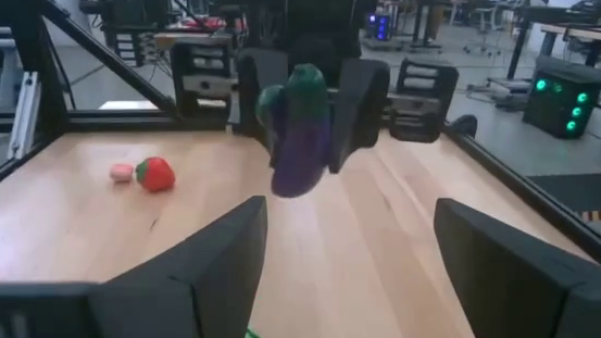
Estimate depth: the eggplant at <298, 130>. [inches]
approximately 5.8 inches
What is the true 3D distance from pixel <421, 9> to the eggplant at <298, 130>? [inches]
approximately 214.8 inches
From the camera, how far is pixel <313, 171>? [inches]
approximately 6.2 inches
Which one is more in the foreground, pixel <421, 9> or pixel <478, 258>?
pixel <478, 258>
